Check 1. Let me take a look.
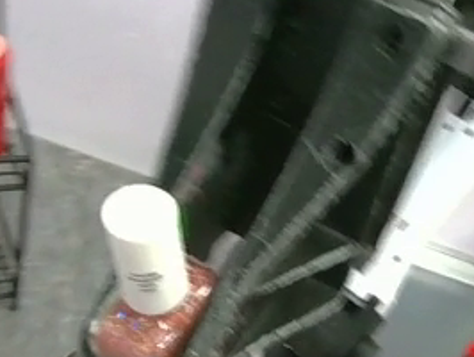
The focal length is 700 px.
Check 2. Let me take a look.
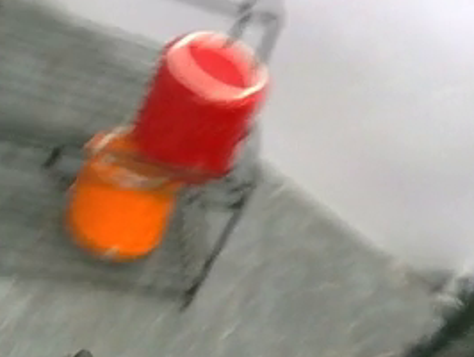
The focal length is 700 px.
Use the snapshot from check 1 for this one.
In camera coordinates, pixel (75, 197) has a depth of 0.774 m.
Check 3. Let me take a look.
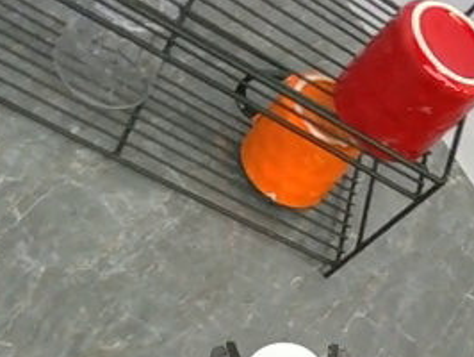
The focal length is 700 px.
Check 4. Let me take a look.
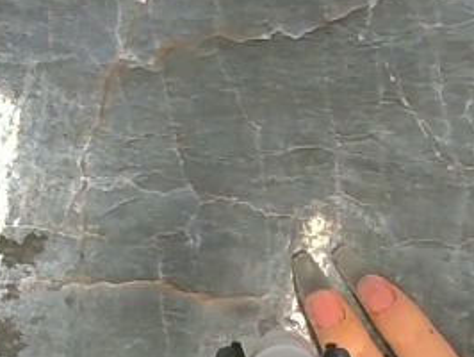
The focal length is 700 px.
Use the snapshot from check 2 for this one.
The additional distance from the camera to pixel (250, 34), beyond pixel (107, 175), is 0.253 m.
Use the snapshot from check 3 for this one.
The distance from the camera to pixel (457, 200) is 0.746 m.
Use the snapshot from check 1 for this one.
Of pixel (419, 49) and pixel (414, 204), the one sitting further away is pixel (414, 204).
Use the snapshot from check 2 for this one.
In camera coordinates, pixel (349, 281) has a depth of 0.779 m.
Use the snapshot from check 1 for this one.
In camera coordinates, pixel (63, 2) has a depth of 0.802 m.
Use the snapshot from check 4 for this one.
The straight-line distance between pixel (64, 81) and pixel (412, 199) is 0.105 m.
